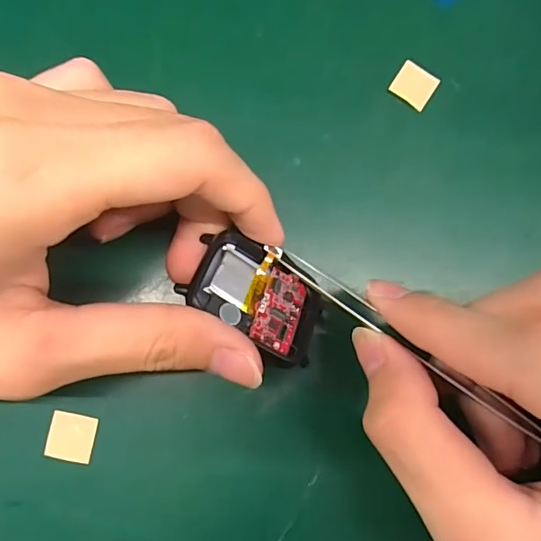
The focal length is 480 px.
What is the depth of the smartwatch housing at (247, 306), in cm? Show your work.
Edges: (200, 239), (318, 318)
Physical size ≈ 4.8 cm
Size in pixels = √((318 − 200)² + (318 − 239)²) = 142 px
Depth = focal length × physical size / size in pixels = 480 × 4.8 / 142 = 16.2 cm
